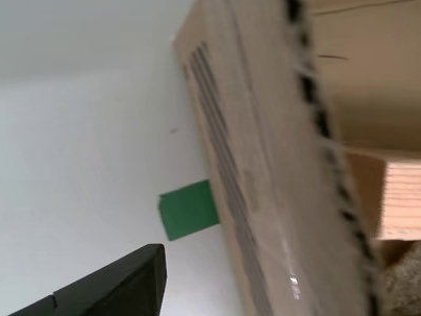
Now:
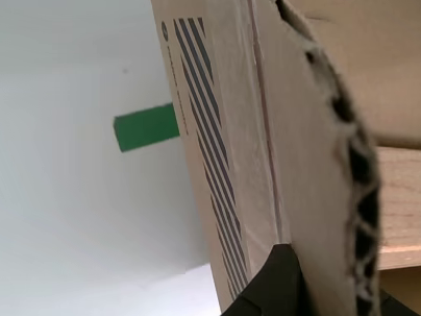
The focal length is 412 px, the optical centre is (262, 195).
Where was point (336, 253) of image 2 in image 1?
on the gripper
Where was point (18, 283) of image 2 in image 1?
out of view
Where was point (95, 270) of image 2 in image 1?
hidden
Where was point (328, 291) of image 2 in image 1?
on the gripper
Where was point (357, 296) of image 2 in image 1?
on the gripper
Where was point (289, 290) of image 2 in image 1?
on the gripper
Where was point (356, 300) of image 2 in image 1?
on the gripper
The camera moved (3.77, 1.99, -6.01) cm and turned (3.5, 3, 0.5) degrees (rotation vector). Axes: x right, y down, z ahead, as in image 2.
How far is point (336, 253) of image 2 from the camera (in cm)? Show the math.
In image 1: it moves with the camera, so can't triangulate
Depth ≈ 6.9 cm
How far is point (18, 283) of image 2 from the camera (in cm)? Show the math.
In image 1: out of view, so can't triangulate
Depth ≈ 25.6 cm
